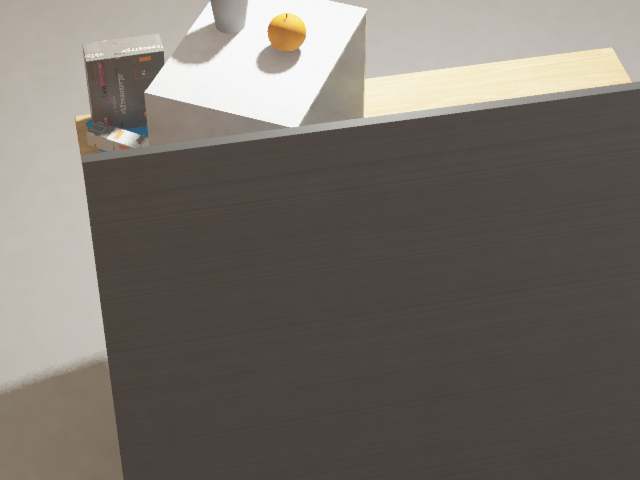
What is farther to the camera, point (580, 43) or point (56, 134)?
point (580, 43)

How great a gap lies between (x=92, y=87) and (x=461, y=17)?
1.932m

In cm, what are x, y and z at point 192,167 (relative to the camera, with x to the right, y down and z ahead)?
(-21.7, -12.4, 269.7)

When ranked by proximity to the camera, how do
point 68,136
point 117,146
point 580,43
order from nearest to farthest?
1. point 117,146
2. point 68,136
3. point 580,43

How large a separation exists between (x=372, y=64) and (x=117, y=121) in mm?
1539

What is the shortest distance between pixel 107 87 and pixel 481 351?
38.58 inches

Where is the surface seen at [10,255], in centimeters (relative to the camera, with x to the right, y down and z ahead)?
(-83.0, 4.2, 423.8)

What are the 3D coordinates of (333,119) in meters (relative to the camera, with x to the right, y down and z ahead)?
(0.030, -0.267, 3.502)

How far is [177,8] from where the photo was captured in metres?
5.062

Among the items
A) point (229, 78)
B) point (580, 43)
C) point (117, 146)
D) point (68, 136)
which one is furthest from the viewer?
point (580, 43)

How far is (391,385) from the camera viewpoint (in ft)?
10.510

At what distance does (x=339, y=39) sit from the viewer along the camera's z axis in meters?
3.221

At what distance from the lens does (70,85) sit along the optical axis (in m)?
4.771

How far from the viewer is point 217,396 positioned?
311.4 cm

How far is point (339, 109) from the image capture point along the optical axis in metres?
3.498

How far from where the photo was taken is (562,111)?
9.150 ft

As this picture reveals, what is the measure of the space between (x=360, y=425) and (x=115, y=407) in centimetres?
52.3

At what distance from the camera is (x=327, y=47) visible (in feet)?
10.504

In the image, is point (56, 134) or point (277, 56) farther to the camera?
point (56, 134)

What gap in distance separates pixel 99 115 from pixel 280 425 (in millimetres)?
795

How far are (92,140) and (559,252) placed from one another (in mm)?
1058

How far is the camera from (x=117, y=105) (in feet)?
11.275

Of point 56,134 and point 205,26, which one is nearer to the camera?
point 205,26
